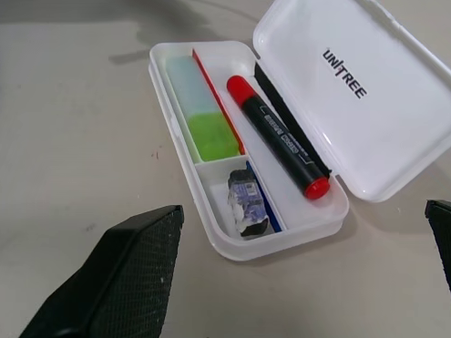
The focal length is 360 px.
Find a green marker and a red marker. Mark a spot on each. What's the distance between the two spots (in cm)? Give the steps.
Green marker: at (214, 139), depth ≈ 23.4 cm
Red marker: at (293, 158), depth ≈ 23.4 cm
Gap across the image ≈ 5.3 cm
Depth gap = 23.4 - 23.4 = 0.0 cm
Total distance = √(gap across the image² + depth gap²) = √(5.3² + 0.0²) = 5.3 cm
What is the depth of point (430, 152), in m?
0.194
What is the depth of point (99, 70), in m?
0.281
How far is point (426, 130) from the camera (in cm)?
20.3
